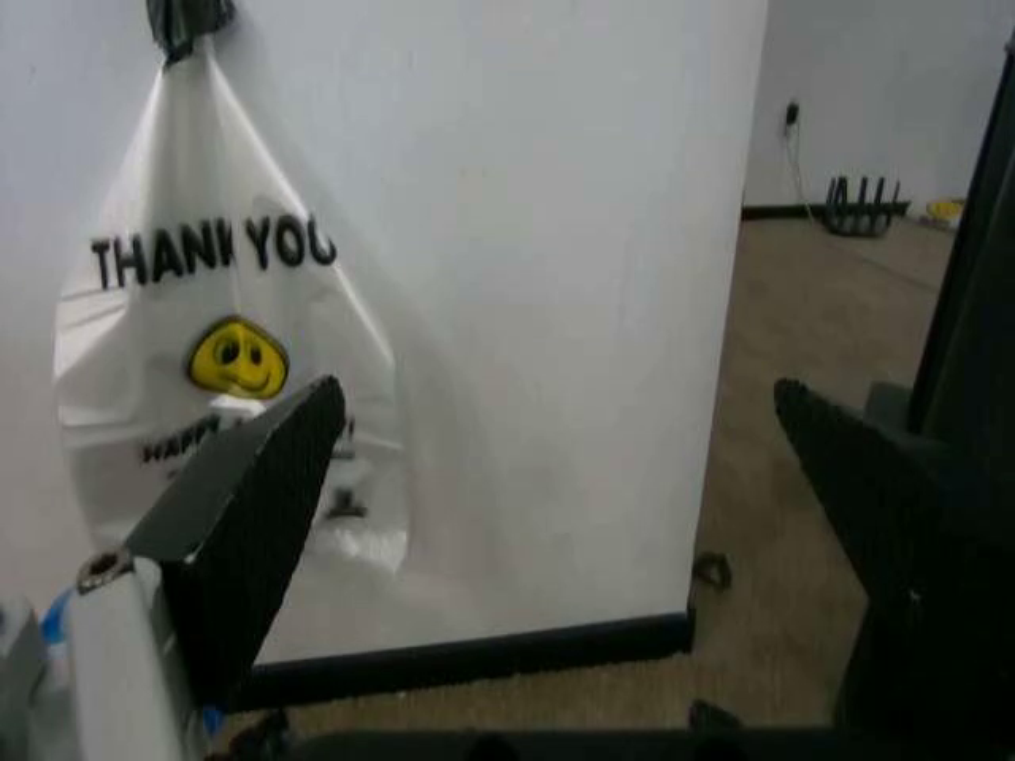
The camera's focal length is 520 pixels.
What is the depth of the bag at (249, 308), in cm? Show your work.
Actual size: about 26.6 cm
Edges: (58, 317), (364, 303)
Apparent size = sqrt((364 - 58)^2 + (317 - 303)^2) = 306 px
Distance from the camera = focal length * actual size / apparent size = 520 * 26.6 / 306 = 45.2 cm
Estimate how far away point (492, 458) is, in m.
0.58
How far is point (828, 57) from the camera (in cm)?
250.6
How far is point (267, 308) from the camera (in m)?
0.47
